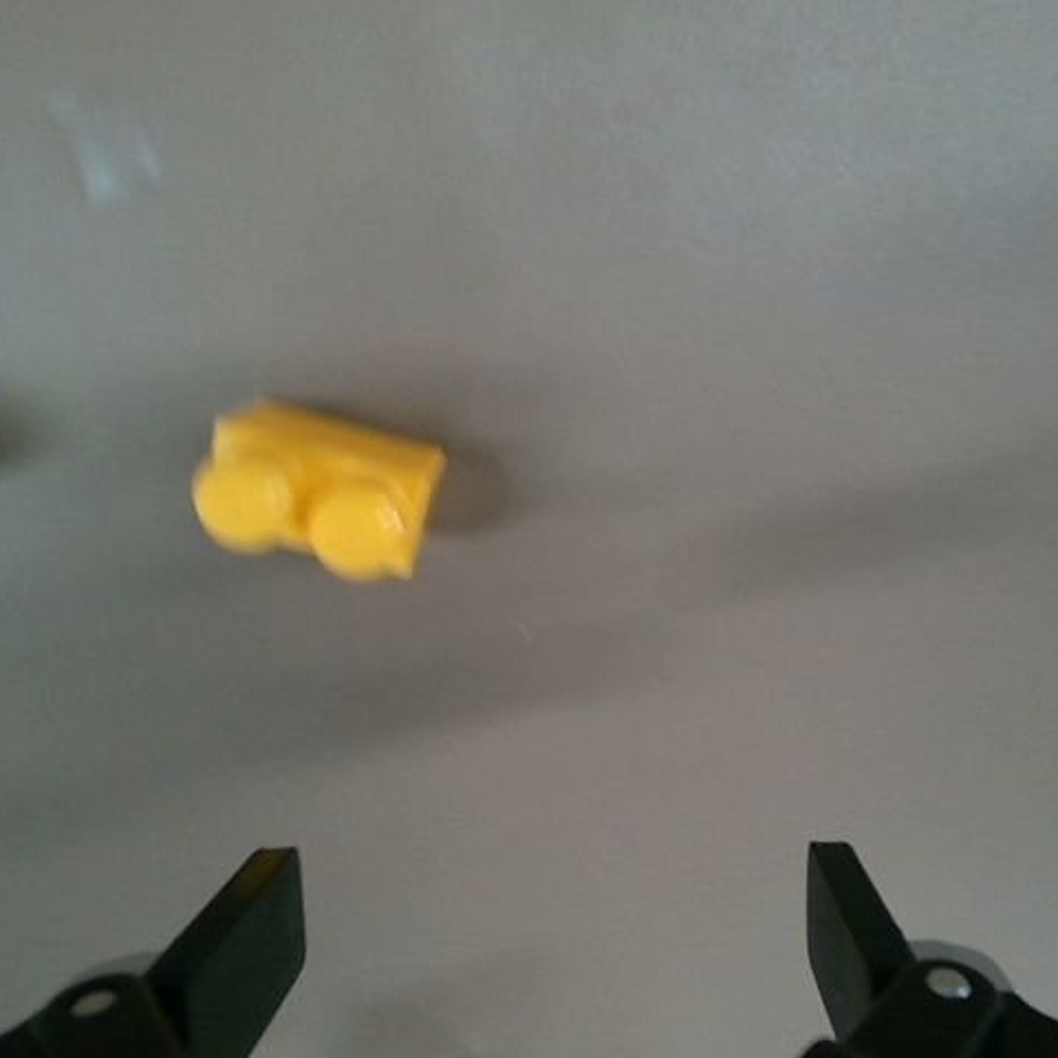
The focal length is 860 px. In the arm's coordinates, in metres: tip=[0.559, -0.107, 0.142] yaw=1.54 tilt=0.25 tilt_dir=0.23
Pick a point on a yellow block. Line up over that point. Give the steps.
Yellow block: at (300, 479)
Going straight down, the gripper lands at: (555, 576)
Gap right in the picture ≈ -0.073 m
Gap up in the picture ≈ 0.050 m
Picture right, in the arm's axes = (cos(yaw), sin(yaw)) = (cos(1.54), sin(1.54)) = (0.031, 1.000)
Picture up, in the arm's axes = (-sin(yaw), cos(yaw)) = (-1.000, 0.031)
Move = gap right × picture right + gap up × picture up = -0.073 × (0.031, 1.000) + 0.050 × (-1.000, 0.031) = (-0.052, -0.071) m
New position = tip + move = (0.559, -0.107) + (-0.052, -0.071) = (0.507, -0.178) m
Length of the move = √((-0.052)² + (-0.071)²) = 0.088 m
Already lined up (within 0.02 m)? 0.088 ≥ 0.02, so no
